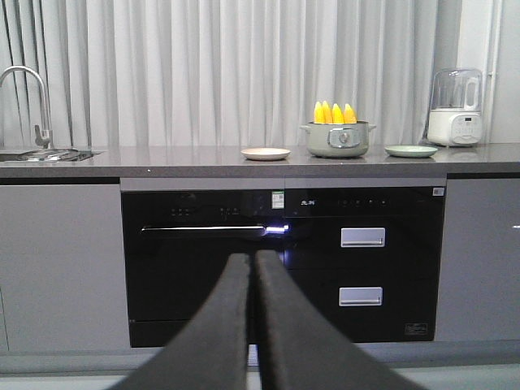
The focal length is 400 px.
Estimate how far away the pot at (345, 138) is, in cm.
154.1
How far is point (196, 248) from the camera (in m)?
1.433
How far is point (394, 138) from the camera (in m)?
2.099
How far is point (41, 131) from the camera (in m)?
1.955
